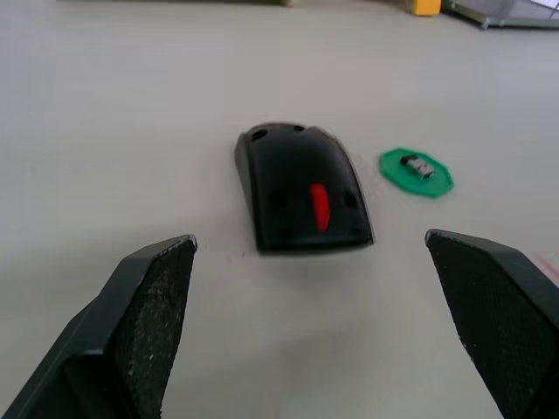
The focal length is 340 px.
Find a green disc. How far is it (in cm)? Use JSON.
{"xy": [433, 187], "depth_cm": 22.0}
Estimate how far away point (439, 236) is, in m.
0.097
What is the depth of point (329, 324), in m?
0.142
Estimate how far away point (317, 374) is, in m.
0.126
